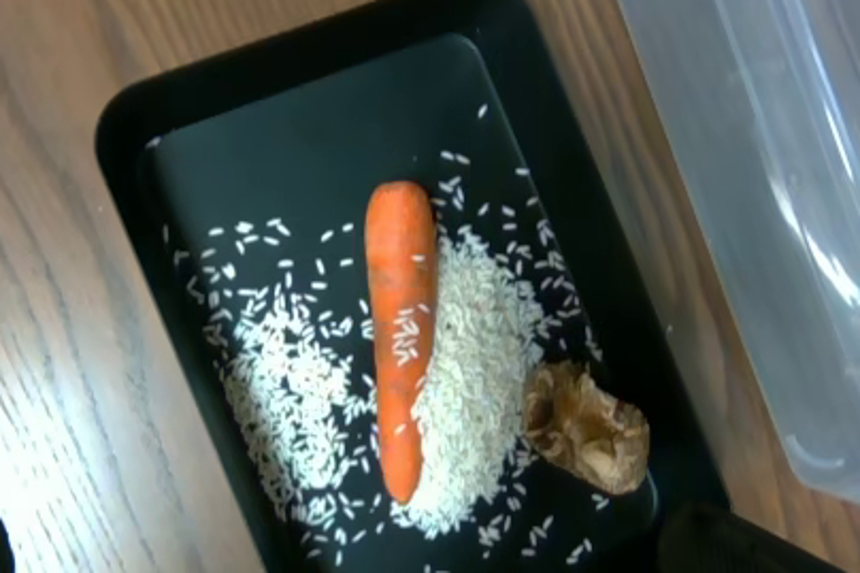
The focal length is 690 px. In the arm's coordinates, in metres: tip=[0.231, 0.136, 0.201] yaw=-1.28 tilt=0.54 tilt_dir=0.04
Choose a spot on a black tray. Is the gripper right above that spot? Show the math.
Black tray: pixel (256, 137)
Spot straight below the gripper: (263, 404)
Error right in the picture ≈ -0.006 m
Error up in the picture ≈ 0.118 m
Picture right, in the arm's axes = (cos(yaw), sin(yaw)) = (cos(-1.28), sin(-1.28)) = (0.287, -0.958)
Picture up, in the arm's axes = (-sin(yaw), cos(yaw)) = (0.958, 0.287)
Move = error right × picture right + error up × picture up = -0.006 × (0.287, -0.958) + 0.118 × (0.958, 0.287) = (0.111, 0.040) m
New position = tip + move = (0.231, 0.136) + (0.111, 0.040) = (0.342, 0.176) m
Distance to move = √(0.111² + 0.040²) = 0.118 m
Lined up (within 0.02 m)? 0.118 ≥ 0.02, so no
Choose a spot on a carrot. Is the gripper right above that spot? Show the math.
Carrot: pixel (403, 256)
Spot straight below the gripper: (263, 404)
Error right in the picture ≈ 0.055 m
Error up in the picture ≈ 0.063 m
Picture right, in the arm's axes = (cos(yaw), sin(yaw)) = (cos(-1.28), sin(-1.28)) = (0.287, -0.958)
Picture up, in the arm's axes = (-sin(yaw), cos(yaw)) = (0.958, 0.287)
Move = error right × picture right + error up × picture up = 0.055 × (0.287, -0.958) + 0.063 × (0.958, 0.287) = (0.076, -0.035) m
New position = tip + move = (0.231, 0.136) + (0.076, -0.035) = (0.307, 0.101) m
Distance to move = √(0.076² + (-0.035)²) = 0.084 m
Lined up (within 0.02 m)? 0.084 ≥ 0.02, so no
